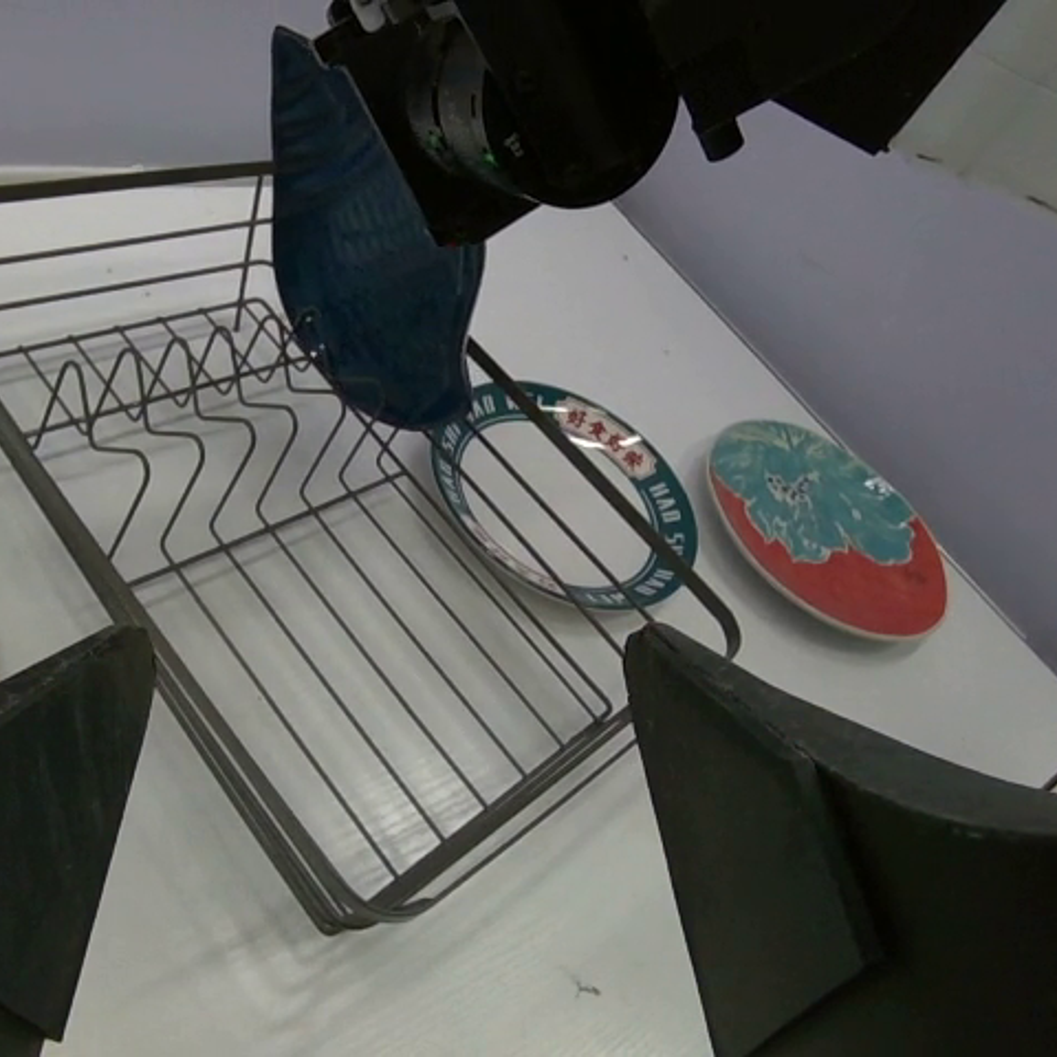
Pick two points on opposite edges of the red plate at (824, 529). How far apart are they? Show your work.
Physical span ≈ 21.5 cm
Opposite edges: (716, 436), (937, 625)
Span in the image = √((937 − 716)² + (625 − 436)²) = 291 px
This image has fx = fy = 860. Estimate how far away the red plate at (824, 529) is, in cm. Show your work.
Depth = focal length × physical span ÷ span in the image = 860 × 21.5 ÷ 291 = 63.5 cm
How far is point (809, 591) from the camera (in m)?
0.62
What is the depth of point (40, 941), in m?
0.11
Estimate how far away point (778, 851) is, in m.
0.09
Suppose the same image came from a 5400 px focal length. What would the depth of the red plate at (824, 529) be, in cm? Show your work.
Depth = focal length × physical span ÷ span in the image = 5400 × 21.5 ÷ 291 = 399.0 cm
